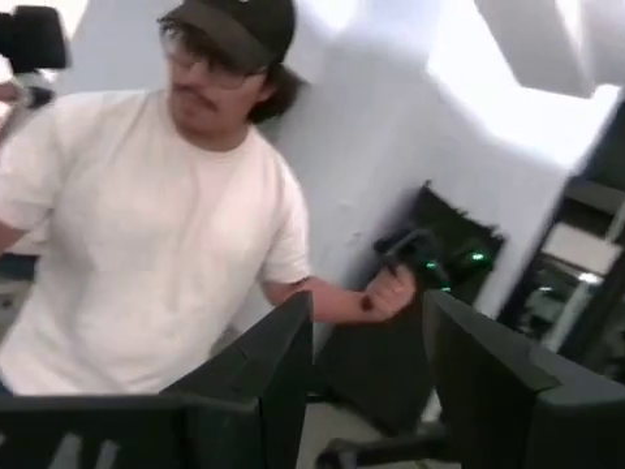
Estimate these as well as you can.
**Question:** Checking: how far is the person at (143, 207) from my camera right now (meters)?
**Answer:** 0.625 m

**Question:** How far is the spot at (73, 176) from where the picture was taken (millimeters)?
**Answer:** 608 mm

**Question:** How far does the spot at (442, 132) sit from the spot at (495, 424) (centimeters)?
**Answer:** 359.2 cm

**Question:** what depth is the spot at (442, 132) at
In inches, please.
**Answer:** 133.7 in

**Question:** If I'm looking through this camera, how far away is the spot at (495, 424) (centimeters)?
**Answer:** 6.8 cm

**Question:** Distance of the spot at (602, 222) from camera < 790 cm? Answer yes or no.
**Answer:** yes

